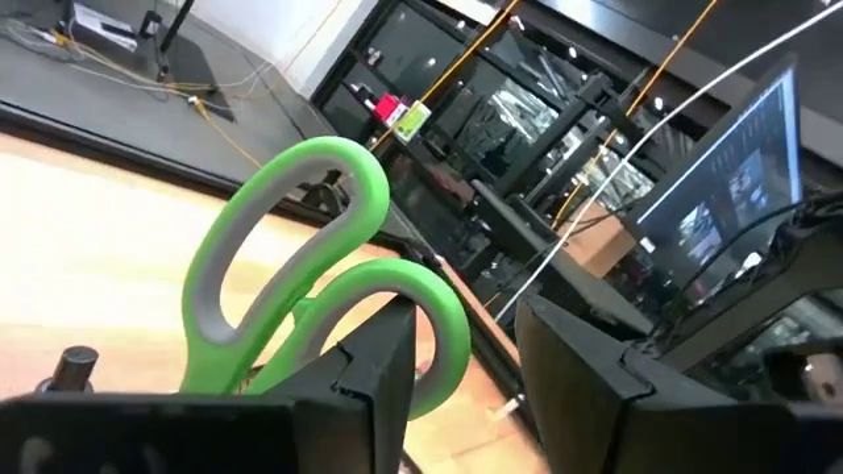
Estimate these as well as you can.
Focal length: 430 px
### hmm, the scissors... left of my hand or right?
Left

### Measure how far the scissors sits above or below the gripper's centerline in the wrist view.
Down: 0.8 cm

